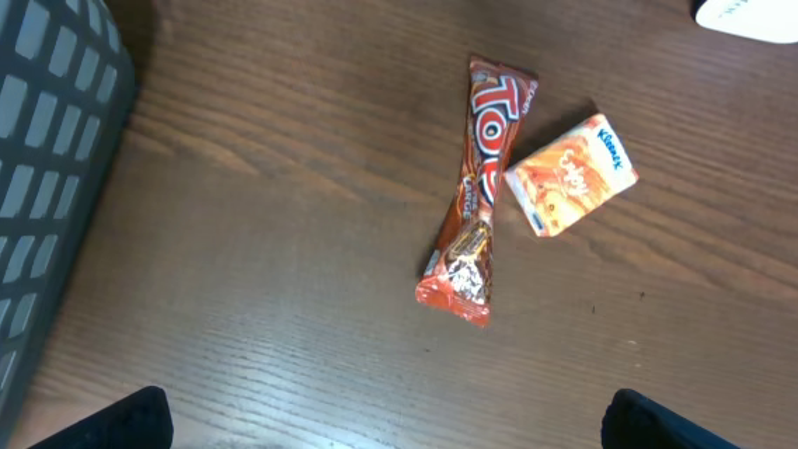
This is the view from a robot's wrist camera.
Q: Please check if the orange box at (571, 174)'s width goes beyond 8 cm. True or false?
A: false
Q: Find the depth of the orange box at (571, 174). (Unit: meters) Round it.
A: roughly 0.30 m
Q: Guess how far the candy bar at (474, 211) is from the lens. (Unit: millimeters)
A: roughly 306 mm
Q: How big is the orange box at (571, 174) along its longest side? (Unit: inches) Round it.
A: roughly 3 in
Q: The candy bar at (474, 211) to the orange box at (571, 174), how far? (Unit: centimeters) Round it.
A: roughly 7 cm
